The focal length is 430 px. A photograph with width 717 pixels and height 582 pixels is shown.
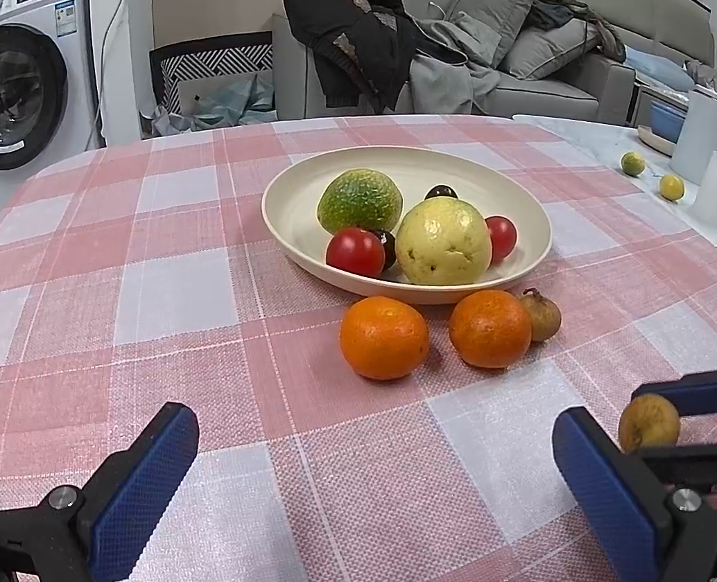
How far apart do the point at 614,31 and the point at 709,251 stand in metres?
1.530

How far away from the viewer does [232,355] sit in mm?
207

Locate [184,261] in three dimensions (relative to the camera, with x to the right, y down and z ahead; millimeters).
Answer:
(-115, -19, 266)

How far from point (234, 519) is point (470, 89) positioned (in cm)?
135.8

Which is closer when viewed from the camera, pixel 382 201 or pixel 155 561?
pixel 155 561

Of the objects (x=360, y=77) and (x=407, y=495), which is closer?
(x=407, y=495)

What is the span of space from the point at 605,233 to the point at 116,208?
1.402 feet

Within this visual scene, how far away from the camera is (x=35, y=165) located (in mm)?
1105

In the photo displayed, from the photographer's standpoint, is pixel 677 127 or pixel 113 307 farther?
pixel 677 127

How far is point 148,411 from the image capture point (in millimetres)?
174

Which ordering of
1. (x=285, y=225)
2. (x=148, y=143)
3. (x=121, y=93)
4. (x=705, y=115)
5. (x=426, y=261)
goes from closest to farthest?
(x=426, y=261), (x=285, y=225), (x=148, y=143), (x=705, y=115), (x=121, y=93)

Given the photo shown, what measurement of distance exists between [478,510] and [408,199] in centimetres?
24.6

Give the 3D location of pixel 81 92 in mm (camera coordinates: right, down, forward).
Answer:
(-888, -623, 1034)

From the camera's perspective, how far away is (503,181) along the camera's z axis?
327mm

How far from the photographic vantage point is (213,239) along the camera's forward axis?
0.950ft

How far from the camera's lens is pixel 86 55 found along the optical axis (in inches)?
38.68

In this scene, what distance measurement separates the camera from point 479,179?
34.2 centimetres

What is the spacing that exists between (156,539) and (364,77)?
1.094 metres

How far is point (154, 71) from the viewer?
4.778 ft

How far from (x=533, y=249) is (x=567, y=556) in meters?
0.204

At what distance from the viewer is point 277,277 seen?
0.260 m

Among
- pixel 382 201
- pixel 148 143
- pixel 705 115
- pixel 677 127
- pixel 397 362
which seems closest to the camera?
pixel 397 362

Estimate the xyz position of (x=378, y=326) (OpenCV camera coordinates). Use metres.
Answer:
(0.009, 0.015, 0.185)
